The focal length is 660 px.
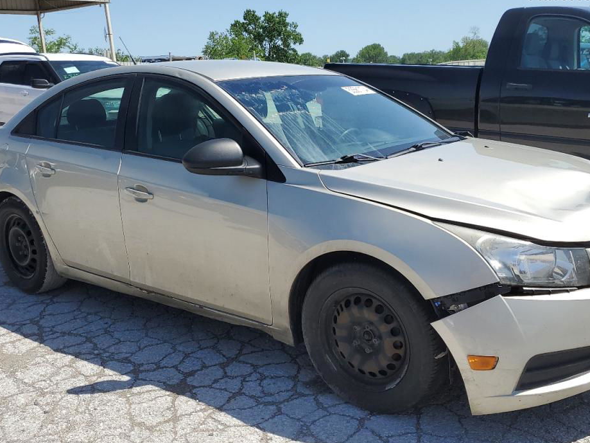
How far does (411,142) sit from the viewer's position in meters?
3.90

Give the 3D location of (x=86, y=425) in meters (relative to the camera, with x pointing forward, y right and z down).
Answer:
(3.20, -1.00, 0.98)

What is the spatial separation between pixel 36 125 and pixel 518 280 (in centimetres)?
356

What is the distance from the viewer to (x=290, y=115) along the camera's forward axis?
3.71 m

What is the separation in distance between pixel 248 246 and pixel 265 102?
0.85m

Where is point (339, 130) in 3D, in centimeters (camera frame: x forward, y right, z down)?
(375, 25, -51)

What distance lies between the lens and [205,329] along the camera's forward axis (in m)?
4.29

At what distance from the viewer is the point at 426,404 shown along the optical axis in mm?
3084

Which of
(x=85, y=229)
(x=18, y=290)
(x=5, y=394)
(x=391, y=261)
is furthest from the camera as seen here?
(x=18, y=290)

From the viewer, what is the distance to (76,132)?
4480 millimetres

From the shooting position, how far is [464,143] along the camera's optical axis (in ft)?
13.2

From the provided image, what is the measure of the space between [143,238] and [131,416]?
1.09m

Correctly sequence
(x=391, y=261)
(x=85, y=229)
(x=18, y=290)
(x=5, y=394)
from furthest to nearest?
(x=18, y=290) → (x=85, y=229) → (x=5, y=394) → (x=391, y=261)

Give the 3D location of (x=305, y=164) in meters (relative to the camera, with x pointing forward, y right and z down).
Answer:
(3.36, 0.05, -0.28)

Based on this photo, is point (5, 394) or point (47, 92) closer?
point (5, 394)

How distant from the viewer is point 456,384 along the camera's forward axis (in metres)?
3.37

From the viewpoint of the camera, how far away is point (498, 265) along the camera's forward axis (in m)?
2.69

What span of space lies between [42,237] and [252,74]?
1951mm

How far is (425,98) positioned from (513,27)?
3.73ft

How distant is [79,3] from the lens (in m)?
35.6

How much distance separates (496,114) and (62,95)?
4315 millimetres

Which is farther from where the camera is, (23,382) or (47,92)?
(47,92)
